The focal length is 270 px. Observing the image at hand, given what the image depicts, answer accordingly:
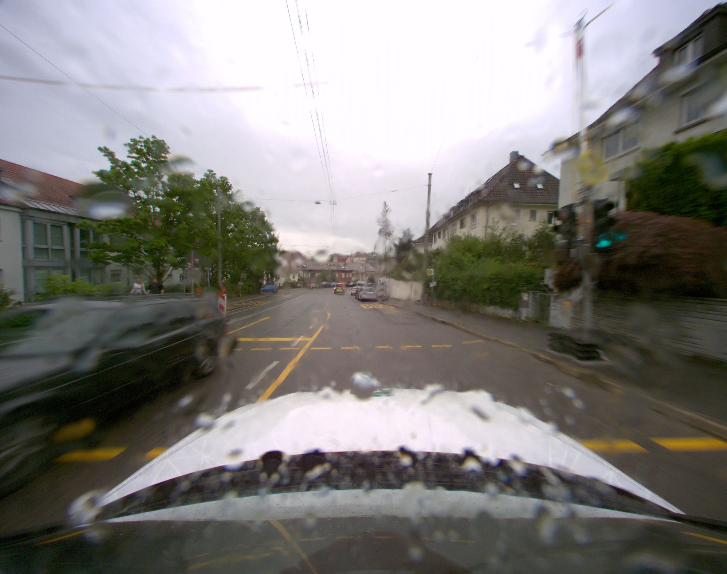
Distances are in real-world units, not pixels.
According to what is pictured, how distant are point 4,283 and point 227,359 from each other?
779 inches

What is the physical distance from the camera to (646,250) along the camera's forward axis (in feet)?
17.0

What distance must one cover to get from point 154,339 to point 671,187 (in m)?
10.6

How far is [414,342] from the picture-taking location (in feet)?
24.4

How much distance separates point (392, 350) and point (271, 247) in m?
34.6

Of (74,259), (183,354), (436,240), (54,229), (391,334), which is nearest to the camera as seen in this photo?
(183,354)

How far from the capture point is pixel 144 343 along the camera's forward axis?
3.44m

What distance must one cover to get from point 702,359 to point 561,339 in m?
2.38

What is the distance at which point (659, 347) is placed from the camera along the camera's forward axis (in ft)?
18.5

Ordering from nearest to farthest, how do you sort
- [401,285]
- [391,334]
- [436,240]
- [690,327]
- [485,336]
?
[690,327], [485,336], [391,334], [401,285], [436,240]

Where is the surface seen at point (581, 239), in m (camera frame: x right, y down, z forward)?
(4.01, -0.86, 5.12)

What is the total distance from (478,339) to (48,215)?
25024mm

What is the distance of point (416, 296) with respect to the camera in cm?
2511

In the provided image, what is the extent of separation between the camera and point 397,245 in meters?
61.6

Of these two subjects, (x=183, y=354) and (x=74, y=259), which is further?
(x=74, y=259)

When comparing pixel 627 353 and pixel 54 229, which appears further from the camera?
pixel 54 229

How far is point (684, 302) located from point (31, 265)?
27.9m

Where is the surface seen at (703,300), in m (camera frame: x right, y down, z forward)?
(6.10, 0.28, 4.95)

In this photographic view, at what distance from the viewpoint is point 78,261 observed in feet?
60.7

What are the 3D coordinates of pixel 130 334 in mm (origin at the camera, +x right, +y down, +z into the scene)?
(-3372, 691, 3854)

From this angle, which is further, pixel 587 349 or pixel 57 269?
pixel 57 269

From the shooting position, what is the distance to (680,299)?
529 centimetres

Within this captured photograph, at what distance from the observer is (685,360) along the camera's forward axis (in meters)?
4.90
